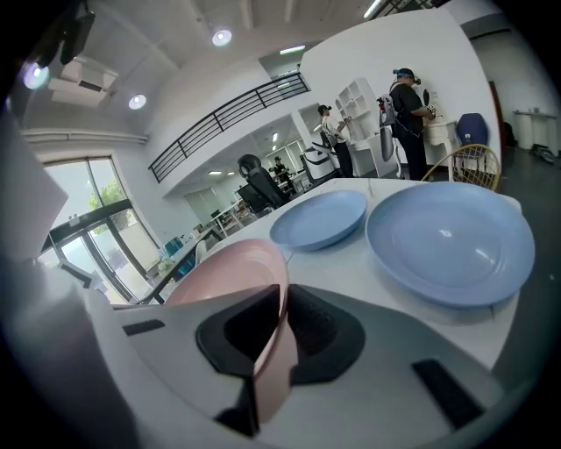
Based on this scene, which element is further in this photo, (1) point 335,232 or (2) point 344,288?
(1) point 335,232

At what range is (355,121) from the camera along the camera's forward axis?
2218mm

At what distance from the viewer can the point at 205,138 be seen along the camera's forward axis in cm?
341.2

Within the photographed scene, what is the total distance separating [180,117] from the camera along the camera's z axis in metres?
3.00

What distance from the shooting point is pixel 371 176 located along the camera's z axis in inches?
90.68

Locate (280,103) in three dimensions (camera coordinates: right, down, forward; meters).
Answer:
(-0.145, -3.500, 3.114)

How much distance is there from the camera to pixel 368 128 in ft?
6.80

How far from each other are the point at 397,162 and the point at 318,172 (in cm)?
188.2

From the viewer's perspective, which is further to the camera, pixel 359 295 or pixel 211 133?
pixel 211 133

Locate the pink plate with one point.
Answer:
(230, 274)

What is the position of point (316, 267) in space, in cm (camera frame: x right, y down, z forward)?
(5.2, 7.7, 21.2)

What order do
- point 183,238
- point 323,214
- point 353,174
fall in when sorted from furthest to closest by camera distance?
1. point 183,238
2. point 353,174
3. point 323,214

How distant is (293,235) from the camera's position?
1.105ft

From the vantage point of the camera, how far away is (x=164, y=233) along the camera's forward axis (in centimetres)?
331.5

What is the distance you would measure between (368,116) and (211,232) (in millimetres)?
3270

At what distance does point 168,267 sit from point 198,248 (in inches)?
17.54

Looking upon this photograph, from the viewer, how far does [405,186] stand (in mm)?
275

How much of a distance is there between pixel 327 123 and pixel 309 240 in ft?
8.93
